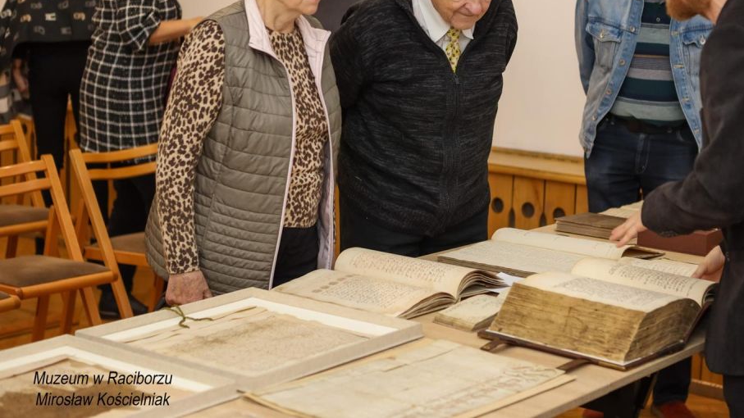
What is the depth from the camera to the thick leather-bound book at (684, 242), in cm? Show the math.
Edge pixels: (636, 242), (721, 241)
Actual size across the view ≈ 22.4 cm
Size in pixels = √((721 − 636)² + (242 − 241)²) = 85 px
Focal length ≈ 1100 px
Distance from the camera = focal length × actual size ÷ size in pixels = 1100 × 22.4 ÷ 85 = 289.9 cm
